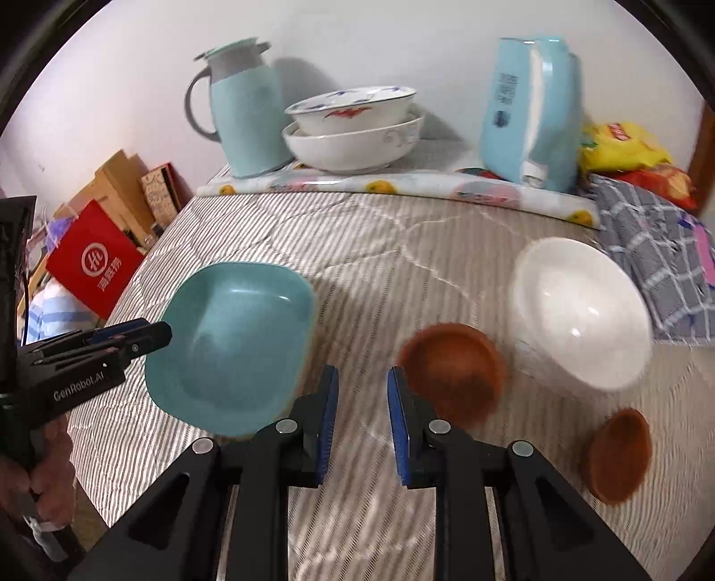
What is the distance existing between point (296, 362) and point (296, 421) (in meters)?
0.126

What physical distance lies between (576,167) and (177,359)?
50.9 centimetres

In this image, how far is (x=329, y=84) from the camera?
14.15 inches

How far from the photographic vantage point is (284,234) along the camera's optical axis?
0.995 ft

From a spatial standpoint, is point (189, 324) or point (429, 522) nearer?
point (429, 522)

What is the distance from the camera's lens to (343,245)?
277 millimetres

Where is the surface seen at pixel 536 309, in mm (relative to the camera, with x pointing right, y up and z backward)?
(130, -4, -178)

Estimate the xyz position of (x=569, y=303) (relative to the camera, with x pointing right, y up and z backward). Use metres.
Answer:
(0.167, 0.001, -0.178)

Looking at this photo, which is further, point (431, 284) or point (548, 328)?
point (431, 284)

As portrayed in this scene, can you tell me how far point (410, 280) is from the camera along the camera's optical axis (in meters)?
0.241

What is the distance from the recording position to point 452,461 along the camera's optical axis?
0.061m

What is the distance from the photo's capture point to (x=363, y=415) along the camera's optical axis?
18.2 cm

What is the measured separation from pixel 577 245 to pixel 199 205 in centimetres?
52.1

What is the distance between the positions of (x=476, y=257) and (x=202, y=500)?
10.42 inches

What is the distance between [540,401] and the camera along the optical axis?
0.539ft

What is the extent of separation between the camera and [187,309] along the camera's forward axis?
21.9 cm

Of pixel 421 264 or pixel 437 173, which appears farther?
pixel 437 173

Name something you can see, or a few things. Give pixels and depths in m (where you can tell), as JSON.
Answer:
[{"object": "white bowl", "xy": [581, 313], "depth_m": 0.172}, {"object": "brown saucer", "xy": [452, 371], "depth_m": 0.181}, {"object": "checked cloth", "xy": [660, 250]}]
